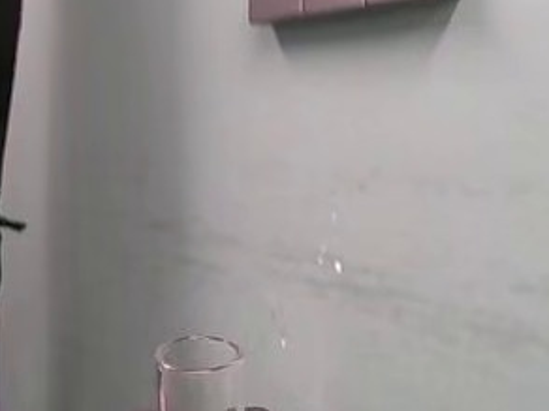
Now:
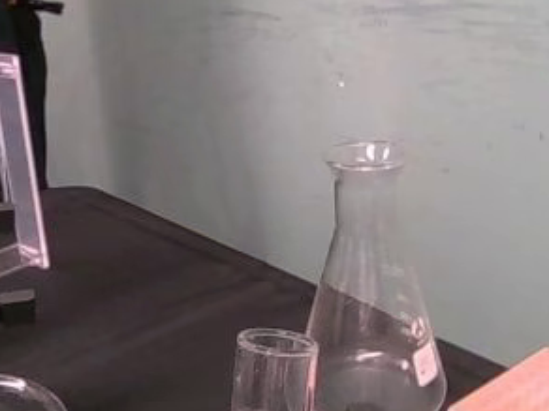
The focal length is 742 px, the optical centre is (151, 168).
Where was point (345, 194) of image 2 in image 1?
out of view
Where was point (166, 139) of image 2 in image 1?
[109, 365]
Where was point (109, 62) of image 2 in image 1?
[62, 282]
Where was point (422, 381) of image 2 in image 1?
out of view
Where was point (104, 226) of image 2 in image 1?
out of view
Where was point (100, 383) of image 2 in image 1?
out of view
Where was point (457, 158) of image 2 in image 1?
out of view
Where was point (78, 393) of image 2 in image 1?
out of view
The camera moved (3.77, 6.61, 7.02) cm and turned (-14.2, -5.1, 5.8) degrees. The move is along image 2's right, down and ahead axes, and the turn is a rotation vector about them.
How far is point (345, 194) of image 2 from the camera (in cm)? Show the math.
Same point in image 1: out of view, so can't triangulate
Depth ≈ 39.3 cm
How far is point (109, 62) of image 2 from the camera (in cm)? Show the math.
Same point in image 1: (62, 282)
Lens distortion: small
Without the rotation = (62, 282) rotated by (14.2, 5.1, -5.8) degrees = (132, 102)
Parallax in y = 102 - 62 = 40 px
Pixels from centre = 102 - 168 = -66 px
Depth = (focal length · move down - pixels from centre · move ahead) / parallax = (742 · 6.61 - (-66) · 7.02) / 40 = (4904.62 - (-463.32)) / 40 = 5367.94 / 40 = 134.2 cm
